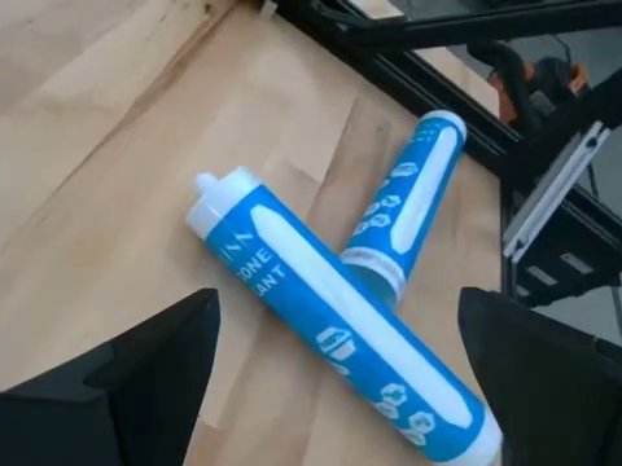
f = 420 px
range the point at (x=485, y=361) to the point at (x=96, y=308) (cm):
18.5
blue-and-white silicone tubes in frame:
Yes.
